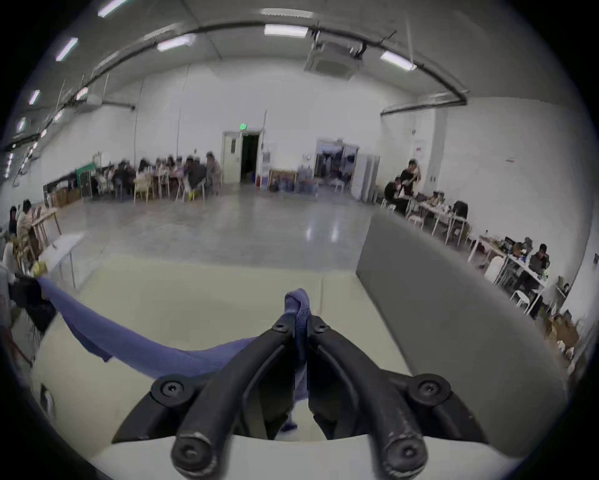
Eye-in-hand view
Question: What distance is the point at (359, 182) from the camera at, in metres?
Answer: Estimated at 6.07 metres.

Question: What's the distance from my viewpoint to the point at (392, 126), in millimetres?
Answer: 5720 millimetres, roughly.

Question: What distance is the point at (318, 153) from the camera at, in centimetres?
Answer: 634 centimetres from the camera.

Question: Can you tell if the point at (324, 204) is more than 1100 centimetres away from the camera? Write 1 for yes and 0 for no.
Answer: 0

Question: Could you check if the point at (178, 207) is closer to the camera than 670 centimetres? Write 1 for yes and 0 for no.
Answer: 1

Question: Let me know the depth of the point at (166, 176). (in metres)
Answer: I'd say 3.85 metres.

